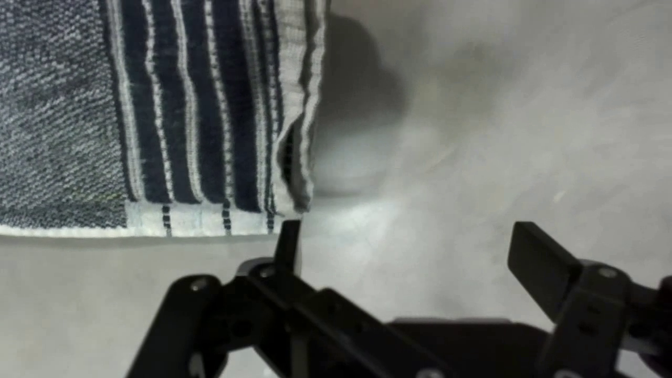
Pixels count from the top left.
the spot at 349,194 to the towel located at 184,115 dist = 11 centimetres
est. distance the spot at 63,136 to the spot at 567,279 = 25 centimetres
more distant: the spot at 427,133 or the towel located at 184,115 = the spot at 427,133
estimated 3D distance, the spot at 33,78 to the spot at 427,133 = 22 centimetres
